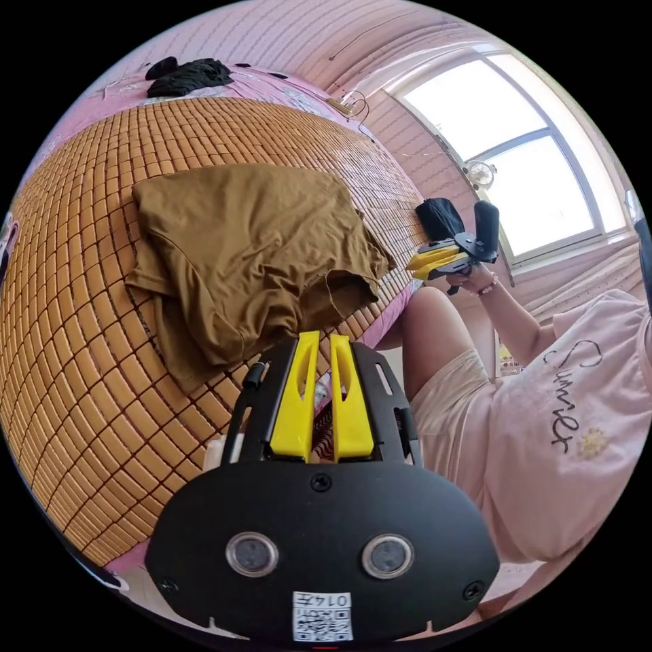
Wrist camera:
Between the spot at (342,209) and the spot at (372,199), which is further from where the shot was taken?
spot at (372,199)
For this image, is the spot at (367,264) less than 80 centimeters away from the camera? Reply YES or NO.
YES
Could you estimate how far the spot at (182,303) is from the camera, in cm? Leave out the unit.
15.3
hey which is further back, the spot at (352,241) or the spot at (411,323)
spot at (411,323)
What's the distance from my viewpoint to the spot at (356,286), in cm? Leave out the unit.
32.4
